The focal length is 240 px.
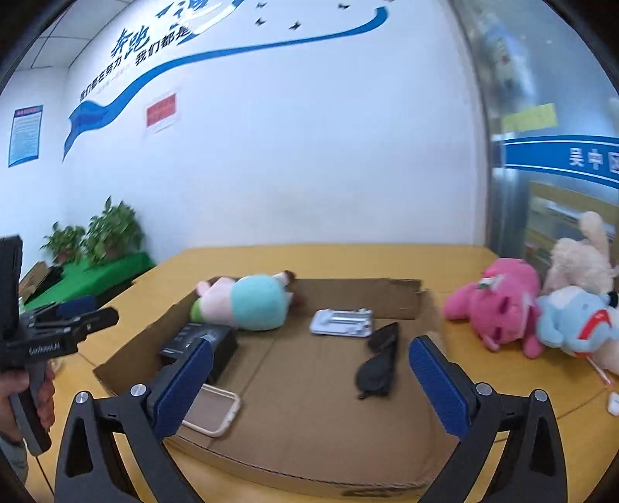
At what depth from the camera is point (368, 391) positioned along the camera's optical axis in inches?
10.97

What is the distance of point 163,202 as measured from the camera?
3.369ft

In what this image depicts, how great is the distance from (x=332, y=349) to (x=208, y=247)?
0.865 metres

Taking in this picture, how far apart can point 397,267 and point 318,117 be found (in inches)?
23.77

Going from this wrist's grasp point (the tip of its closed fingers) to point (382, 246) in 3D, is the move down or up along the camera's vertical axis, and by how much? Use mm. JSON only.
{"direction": "up", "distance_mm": 118}

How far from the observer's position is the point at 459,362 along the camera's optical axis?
0.305 meters

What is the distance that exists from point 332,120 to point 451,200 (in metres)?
0.536

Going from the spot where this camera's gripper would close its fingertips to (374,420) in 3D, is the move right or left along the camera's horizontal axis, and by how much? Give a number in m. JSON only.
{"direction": "right", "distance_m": 0.077}

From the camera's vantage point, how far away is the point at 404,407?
0.816 feet

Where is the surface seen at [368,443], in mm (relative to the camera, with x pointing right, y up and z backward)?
(66, -197, -209)

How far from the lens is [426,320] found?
350mm

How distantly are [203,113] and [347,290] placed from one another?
0.979m

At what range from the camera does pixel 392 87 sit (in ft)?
2.126

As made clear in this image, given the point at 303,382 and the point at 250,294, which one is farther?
the point at 250,294

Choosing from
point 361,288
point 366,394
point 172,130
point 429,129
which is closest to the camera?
point 366,394

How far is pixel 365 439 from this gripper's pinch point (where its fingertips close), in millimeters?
192

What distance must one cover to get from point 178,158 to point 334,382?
1126mm

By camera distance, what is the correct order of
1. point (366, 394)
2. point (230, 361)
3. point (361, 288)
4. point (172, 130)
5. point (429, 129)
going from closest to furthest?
1. point (366, 394)
2. point (230, 361)
3. point (361, 288)
4. point (429, 129)
5. point (172, 130)

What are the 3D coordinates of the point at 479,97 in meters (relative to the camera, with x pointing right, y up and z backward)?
(0.661, 0.667, -0.565)

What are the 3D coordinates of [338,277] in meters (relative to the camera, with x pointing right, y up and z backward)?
(0.076, -0.024, -0.637)

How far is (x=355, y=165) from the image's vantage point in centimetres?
80.3

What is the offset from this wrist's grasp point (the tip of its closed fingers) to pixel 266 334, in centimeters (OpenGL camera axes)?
(-8.0, -8.5, -29.3)

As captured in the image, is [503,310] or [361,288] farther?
[361,288]

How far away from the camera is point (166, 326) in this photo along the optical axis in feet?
1.166

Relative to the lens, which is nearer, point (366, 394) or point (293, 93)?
point (366, 394)

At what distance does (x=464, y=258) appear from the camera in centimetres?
68.2

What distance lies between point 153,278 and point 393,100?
1.095 m
